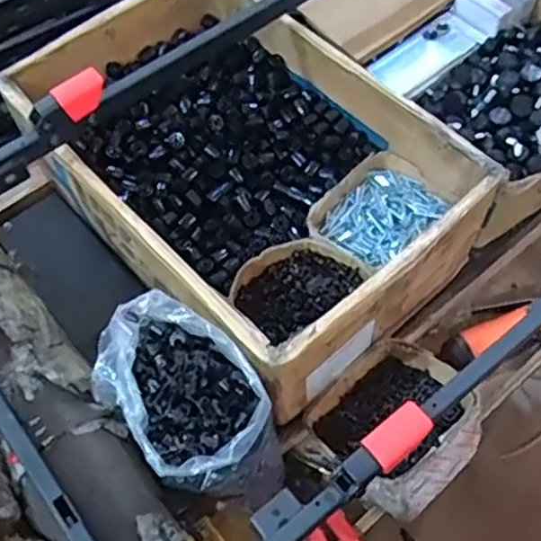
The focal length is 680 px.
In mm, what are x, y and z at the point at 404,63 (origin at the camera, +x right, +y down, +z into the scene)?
(193, -298, 984)

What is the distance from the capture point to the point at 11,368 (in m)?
0.628

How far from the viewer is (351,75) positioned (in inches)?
32.98

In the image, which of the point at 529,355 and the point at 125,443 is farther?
the point at 529,355

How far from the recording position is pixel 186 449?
61.5 centimetres

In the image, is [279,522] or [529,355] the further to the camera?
[529,355]

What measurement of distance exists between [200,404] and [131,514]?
0.367 feet

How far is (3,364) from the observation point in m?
0.634

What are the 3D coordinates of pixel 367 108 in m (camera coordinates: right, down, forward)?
(0.121, -0.204, 0.860)

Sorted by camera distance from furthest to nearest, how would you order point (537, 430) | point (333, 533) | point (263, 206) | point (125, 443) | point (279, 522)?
1. point (537, 430)
2. point (263, 206)
3. point (333, 533)
4. point (125, 443)
5. point (279, 522)

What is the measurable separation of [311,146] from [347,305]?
309 millimetres

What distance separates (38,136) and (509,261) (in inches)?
24.10

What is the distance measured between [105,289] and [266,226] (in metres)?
0.250

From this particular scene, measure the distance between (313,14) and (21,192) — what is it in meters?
0.514

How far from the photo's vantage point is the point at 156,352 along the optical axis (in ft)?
2.147

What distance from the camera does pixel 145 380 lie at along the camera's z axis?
2.119 feet

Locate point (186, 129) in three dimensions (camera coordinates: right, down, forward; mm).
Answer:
(-112, -188, 908)

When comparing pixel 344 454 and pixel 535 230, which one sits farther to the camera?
pixel 535 230

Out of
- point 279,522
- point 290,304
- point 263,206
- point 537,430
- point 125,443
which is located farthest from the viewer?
point 537,430

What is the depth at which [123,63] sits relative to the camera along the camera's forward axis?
37.05 inches

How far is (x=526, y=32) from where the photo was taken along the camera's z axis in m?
0.970

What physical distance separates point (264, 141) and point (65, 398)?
17.75 inches

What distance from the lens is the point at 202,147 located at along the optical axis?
3.020ft
